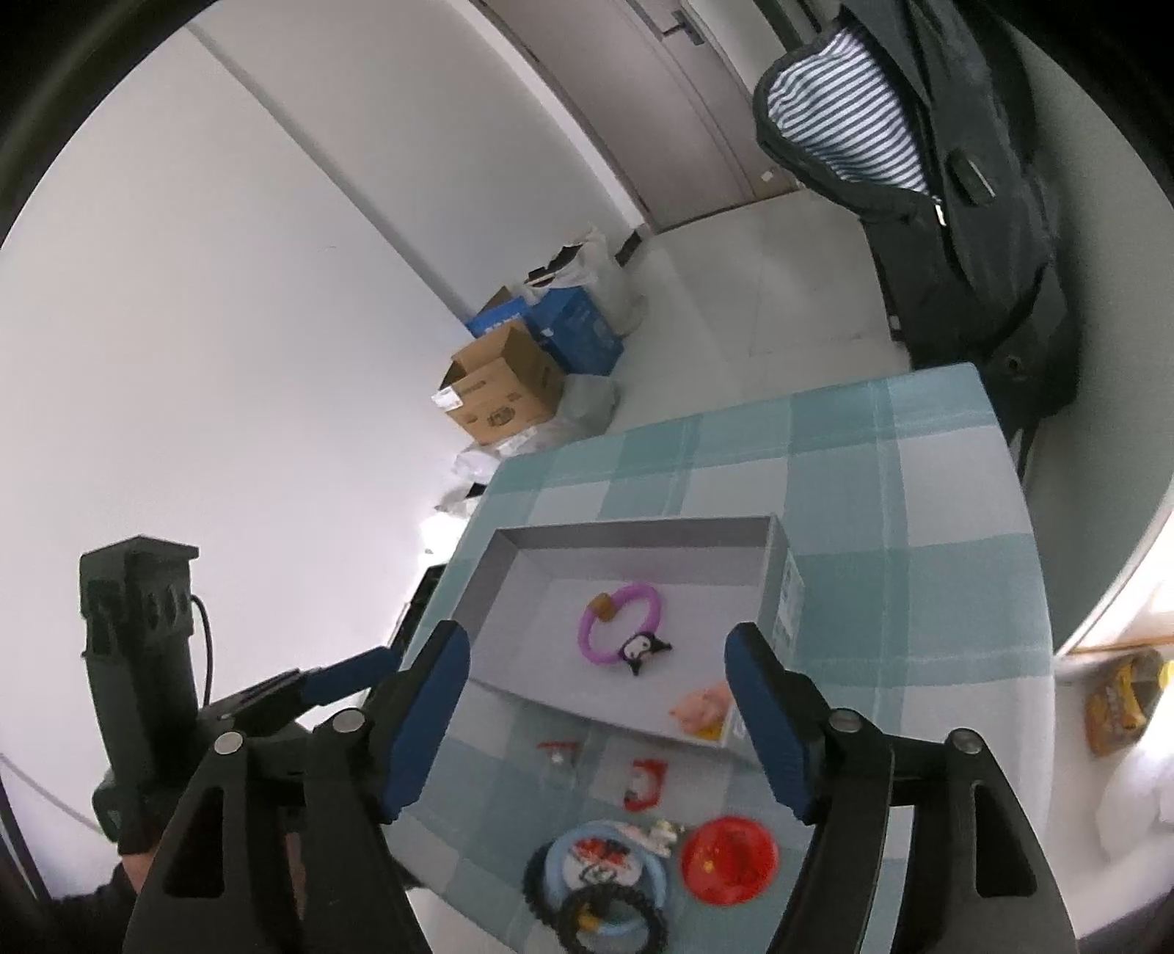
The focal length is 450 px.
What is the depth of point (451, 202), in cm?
120.8
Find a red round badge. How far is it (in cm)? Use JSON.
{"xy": [731, 856], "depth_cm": 14.1}
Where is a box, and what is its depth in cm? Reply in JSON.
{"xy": [503, 385], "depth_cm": 103.9}
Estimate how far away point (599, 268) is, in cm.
133.5
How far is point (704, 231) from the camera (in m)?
1.802
